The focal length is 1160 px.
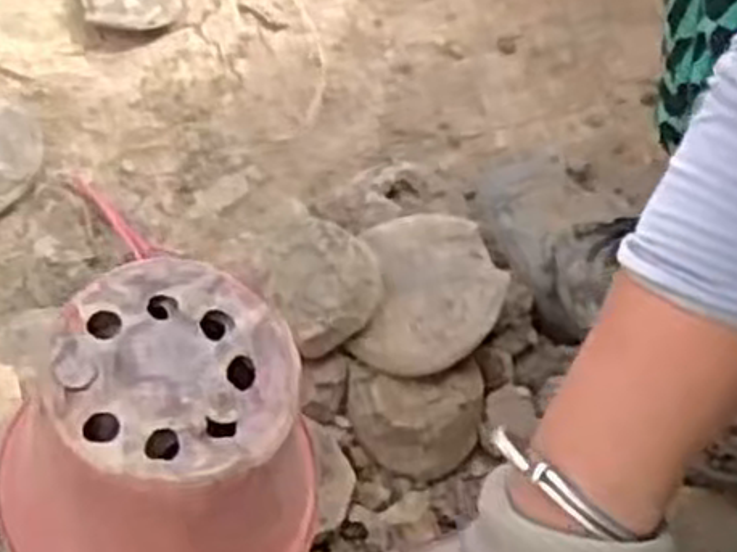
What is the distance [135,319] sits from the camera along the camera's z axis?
320mm

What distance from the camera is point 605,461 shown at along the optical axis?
1.188 ft

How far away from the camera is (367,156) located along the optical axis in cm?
73.7

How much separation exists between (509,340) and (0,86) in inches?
14.89

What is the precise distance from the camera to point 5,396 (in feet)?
1.723

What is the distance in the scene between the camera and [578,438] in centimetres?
36.4

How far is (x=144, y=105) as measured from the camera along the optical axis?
2.490ft

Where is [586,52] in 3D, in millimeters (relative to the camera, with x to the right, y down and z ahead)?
(155, -159, 826)

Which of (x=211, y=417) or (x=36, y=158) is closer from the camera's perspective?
(x=211, y=417)

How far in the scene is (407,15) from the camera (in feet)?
2.697

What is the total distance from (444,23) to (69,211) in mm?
315

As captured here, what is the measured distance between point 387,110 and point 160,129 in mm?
149

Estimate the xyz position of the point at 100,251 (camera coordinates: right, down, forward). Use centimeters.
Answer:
(-14.8, -1.3, 63.6)

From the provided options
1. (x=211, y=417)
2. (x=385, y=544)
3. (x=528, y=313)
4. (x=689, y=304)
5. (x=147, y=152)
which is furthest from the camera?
(x=147, y=152)

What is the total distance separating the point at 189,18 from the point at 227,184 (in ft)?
0.561

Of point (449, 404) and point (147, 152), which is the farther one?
point (147, 152)

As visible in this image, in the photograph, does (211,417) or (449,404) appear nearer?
(211,417)

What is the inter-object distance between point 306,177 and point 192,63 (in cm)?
13.5

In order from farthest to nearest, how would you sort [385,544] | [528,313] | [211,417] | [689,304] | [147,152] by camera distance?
[147,152], [528,313], [385,544], [689,304], [211,417]

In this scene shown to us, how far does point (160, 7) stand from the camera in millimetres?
782

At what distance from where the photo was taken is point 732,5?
49.8 cm

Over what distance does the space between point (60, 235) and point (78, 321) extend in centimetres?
33.5

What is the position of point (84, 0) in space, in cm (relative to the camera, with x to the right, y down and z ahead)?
(-19.5, -18.9, 78.6)
